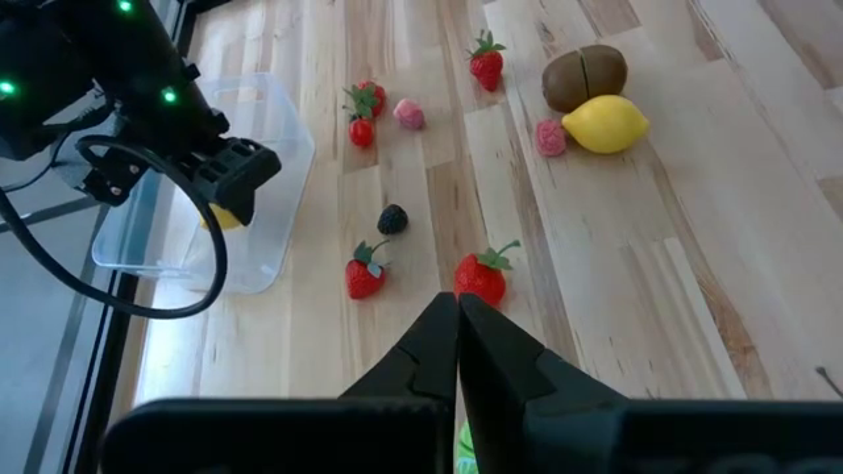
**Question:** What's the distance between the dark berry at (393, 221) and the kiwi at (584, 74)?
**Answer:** approximately 188 millimeters

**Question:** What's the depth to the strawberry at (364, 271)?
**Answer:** approximately 335 millimeters

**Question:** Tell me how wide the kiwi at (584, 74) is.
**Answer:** approximately 38 millimeters

